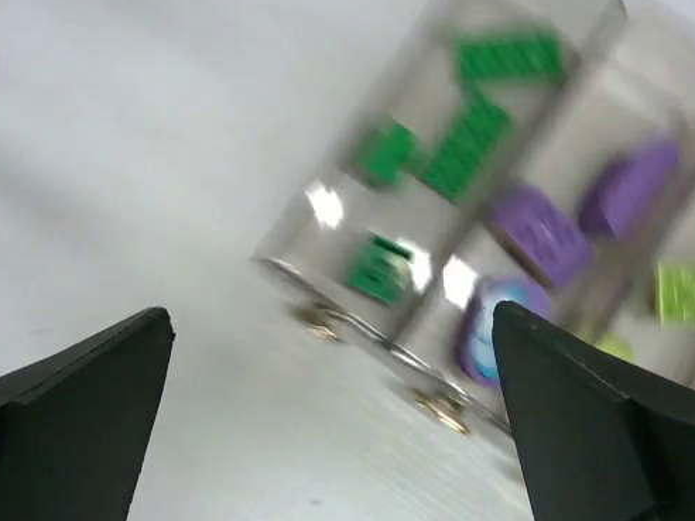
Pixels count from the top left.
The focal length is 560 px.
Which direction, left or right, would a camera pan that heads toward the purple brick at column 531, row 228? right
If someone accidentally deleted half the image and the purple brick at column 531, row 228 survived, which half went, left or right? left
